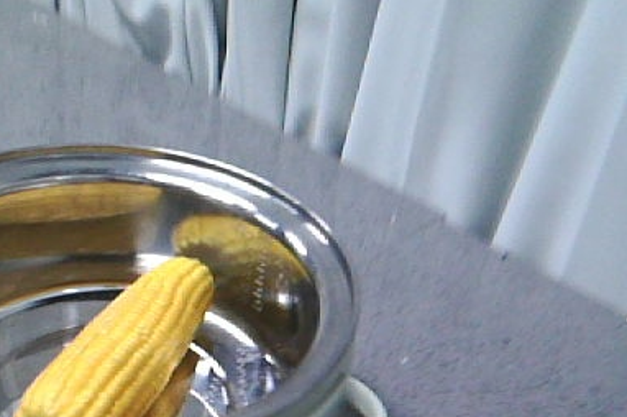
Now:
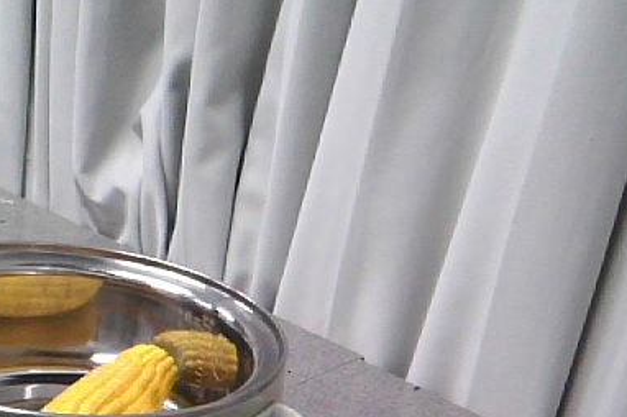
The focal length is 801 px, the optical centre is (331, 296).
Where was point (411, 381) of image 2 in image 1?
[498, 246]
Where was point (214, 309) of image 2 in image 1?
[270, 226]
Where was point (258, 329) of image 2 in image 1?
[323, 263]
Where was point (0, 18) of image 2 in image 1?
out of view
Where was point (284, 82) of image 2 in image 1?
out of view
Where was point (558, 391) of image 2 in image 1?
out of view
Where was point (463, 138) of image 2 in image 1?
out of view
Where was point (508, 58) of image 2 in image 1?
out of view
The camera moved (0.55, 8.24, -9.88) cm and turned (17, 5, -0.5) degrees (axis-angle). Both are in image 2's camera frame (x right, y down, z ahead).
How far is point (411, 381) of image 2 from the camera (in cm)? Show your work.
In image 1: (498, 246)
Lens distortion: small
With the camera's turn undone = (498, 246) rotated by (-17, -5, 0.5) degrees = (428, 488)
Parallax in y = 488 - 381 = 107 px
Pixels from centre = 488 - 296 = 192 px
Depth = (focal length * move down - pixels from centre * move ahead) / parallax = (801 * 8.24 - 192 * (-9.88)) / 107 = (6600.24 - (-1896.96)) / 107 = 8497.2 / 107 = 79.4 cm
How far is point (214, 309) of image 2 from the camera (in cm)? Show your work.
In image 1: (270, 226)
Lens distortion: small
With the camera's turn undone = (270, 226) rotated by (-17, -5, 0.5) degrees = (196, 466)
Parallax in y = 466 - 309 = 157 px
Pixels from centre = 466 - 296 = 170 px
Depth = (focal length * move down - pixels from centre * move ahead) / parallax = (801 * 8.24 - 170 * (-9.88)) / 157 = (6600.24 - (-1679.6)) / 157 = 8279.84 / 157 = 52.7 cm
